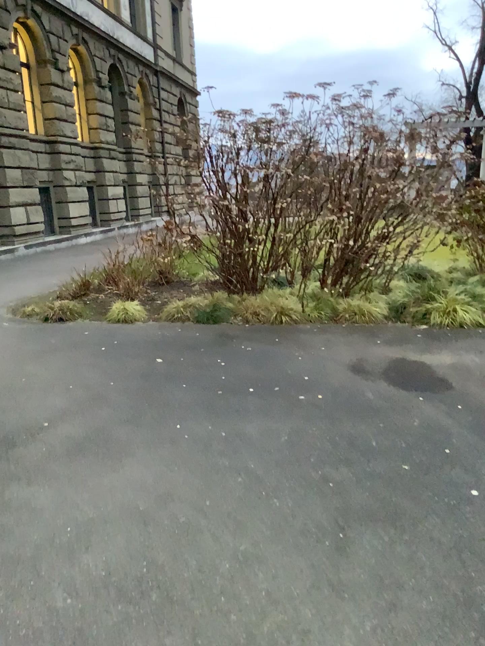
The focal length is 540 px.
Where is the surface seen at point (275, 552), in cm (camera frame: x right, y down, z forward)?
(15, 104, 234)

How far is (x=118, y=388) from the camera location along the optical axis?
4254 millimetres

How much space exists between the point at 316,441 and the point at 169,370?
1.72 m

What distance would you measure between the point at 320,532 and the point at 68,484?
1.38 meters

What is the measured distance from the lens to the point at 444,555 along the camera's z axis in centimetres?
233

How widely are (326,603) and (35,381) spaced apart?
318 centimetres

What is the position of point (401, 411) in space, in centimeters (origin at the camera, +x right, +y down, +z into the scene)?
(114, 68, 380)

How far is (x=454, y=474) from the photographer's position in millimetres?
2992

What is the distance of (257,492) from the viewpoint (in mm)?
2805

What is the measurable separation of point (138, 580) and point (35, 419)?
189cm

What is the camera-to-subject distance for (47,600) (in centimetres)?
208

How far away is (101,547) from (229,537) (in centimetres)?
58

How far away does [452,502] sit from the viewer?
273cm

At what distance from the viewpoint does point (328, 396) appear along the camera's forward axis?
4.08 meters

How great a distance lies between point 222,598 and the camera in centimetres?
208

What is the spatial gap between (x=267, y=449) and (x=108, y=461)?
948 millimetres

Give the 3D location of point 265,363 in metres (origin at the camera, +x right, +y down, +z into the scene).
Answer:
(0.21, 0.43, 4.82)

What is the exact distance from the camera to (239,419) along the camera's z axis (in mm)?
3701
